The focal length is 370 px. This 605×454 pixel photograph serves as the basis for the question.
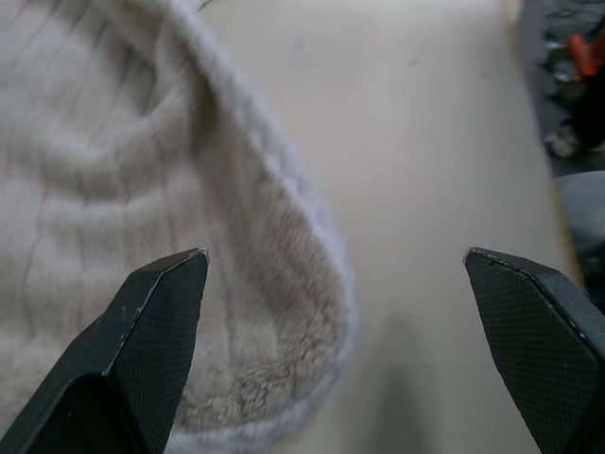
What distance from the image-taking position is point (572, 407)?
0.061 meters

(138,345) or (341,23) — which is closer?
(138,345)

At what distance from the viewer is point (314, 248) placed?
4.55 inches

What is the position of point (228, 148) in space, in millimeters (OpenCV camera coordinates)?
(-27, -30, 138)

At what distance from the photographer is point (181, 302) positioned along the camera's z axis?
0.081m

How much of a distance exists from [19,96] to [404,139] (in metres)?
0.150

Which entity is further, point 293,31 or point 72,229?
point 293,31

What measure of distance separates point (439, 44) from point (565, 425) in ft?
0.666

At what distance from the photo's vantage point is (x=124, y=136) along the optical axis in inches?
5.36

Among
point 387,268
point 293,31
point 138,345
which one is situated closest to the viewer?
point 138,345

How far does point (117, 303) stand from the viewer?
6.7cm

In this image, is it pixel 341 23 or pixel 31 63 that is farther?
pixel 341 23

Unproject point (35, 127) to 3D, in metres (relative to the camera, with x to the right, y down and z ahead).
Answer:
(-0.094, -0.036, 0.130)

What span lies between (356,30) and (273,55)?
0.191ft

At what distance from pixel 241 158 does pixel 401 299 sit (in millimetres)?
73

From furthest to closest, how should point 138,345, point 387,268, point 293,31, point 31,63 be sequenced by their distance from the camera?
point 293,31
point 31,63
point 387,268
point 138,345

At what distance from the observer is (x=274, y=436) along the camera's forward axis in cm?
8.7

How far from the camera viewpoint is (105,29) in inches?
6.54

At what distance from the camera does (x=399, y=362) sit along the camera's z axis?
0.103 m

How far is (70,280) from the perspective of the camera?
102mm

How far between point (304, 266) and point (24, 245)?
0.081 meters

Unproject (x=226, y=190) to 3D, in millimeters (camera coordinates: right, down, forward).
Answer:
(-26, -13, 128)

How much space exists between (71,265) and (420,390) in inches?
4.06
